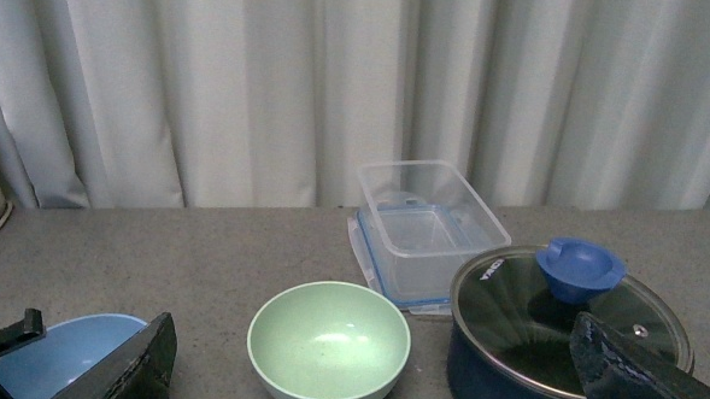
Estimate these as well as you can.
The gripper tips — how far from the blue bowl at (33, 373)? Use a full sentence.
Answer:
The gap from the gripper tips to the blue bowl at (33, 373) is around 0.379 m.
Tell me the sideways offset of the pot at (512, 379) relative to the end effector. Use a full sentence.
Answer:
Lining my fingers up with the pot takes a sideways move of 0.116 m to the right.
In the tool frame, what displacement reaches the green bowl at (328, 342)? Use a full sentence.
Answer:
It's 0.005 m to the left, 0.257 m down and 0.254 m forward in the gripper's frame.
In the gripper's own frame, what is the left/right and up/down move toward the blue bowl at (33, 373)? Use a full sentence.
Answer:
It's 0.240 m to the left and 0.226 m down in the gripper's frame.
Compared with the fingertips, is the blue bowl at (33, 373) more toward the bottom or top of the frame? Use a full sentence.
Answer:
The blue bowl at (33, 373) is closer to the bottom edge than the fingertips.
